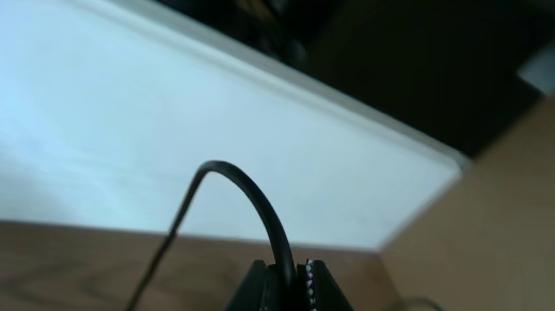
<question>Depth ordering question: the point at (76, 208) in front of the white wall at (107, 126) relative to the camera?</question>
<answer>no</answer>
<question>So which is further, the point at (532, 70) or the point at (63, 78)?</question>
<answer>the point at (532, 70)</answer>
<question>Tell me the distance from the viewpoint to the point at (520, 0).</question>
<answer>~77.2 cm</answer>
<question>Which one is closer up, the point at (504, 78) or the point at (133, 167)?</question>
<answer>the point at (133, 167)</answer>
<question>Is the point at (537, 222) in excess of 40 cm from the lens?</question>
<answer>yes</answer>
